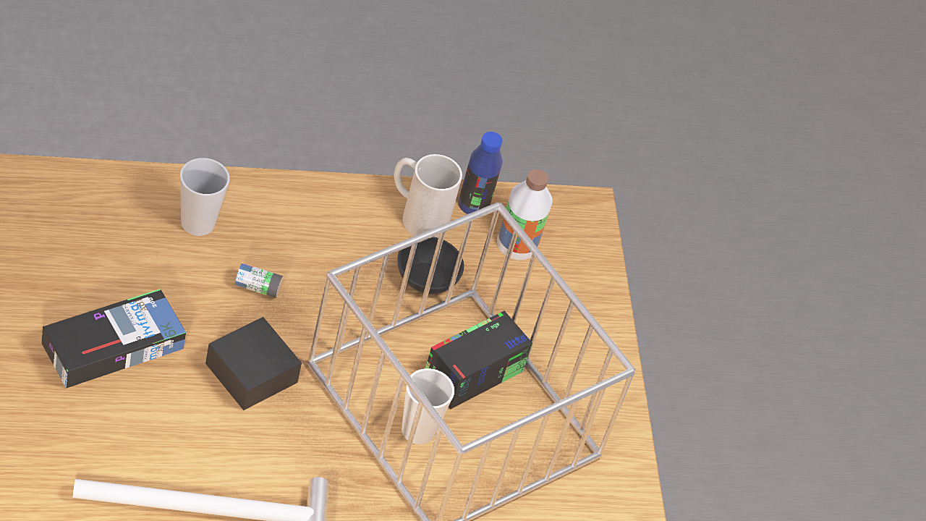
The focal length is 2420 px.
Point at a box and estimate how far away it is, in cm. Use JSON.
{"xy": [253, 363], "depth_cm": 328.9}
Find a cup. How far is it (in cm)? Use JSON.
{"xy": [202, 195], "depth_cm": 339.0}
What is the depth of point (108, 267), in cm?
340.9
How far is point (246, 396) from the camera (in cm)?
327.0
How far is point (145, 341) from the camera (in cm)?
329.0
